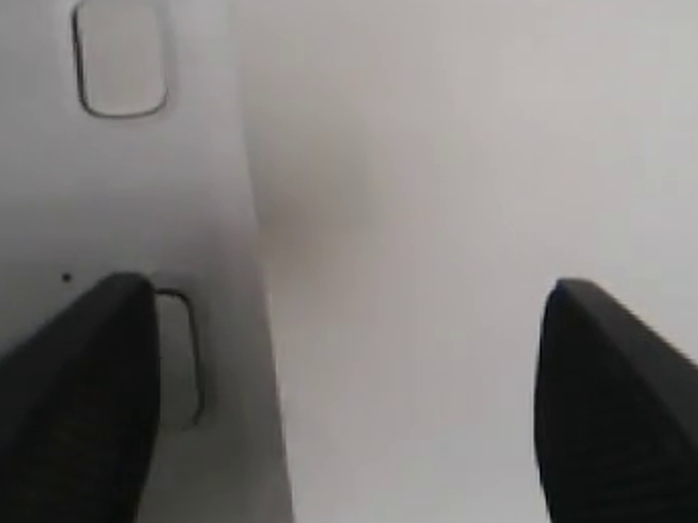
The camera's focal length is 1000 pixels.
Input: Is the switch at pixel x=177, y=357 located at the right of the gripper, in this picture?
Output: no
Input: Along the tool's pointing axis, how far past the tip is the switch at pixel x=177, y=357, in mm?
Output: 7 mm
